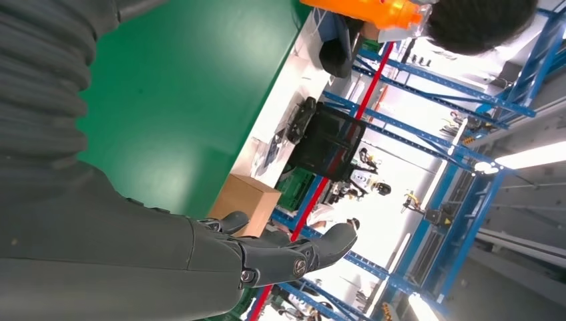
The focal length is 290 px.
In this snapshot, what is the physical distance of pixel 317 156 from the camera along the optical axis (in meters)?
1.99

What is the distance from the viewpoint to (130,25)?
343mm

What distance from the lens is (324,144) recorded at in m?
1.99
